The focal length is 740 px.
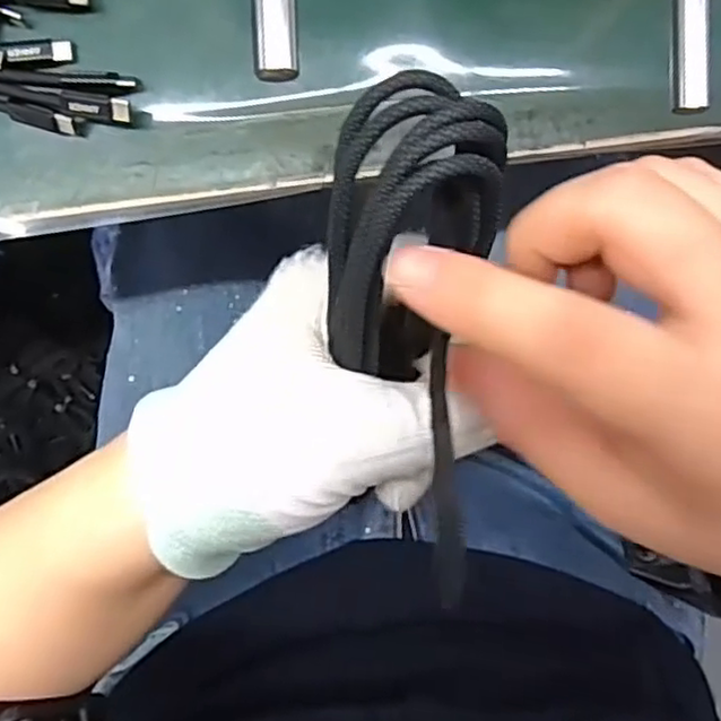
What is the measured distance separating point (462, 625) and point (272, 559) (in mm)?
97

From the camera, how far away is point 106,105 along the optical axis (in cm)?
26.6

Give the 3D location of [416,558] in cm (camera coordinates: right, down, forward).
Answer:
(2.8, 9.2, 36.7)

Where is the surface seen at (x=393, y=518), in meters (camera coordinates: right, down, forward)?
(0.018, 0.074, 0.372)

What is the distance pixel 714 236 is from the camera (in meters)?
0.141

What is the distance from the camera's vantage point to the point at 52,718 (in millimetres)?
252

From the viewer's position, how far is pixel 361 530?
0.373 m

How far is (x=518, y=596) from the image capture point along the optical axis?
35.6 centimetres

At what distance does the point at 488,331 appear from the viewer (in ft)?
0.463

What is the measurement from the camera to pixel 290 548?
0.384 meters

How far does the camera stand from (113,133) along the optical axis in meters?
0.285

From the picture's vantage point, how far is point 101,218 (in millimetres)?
294

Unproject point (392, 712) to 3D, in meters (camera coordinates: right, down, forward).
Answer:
(0.012, 0.115, 0.264)
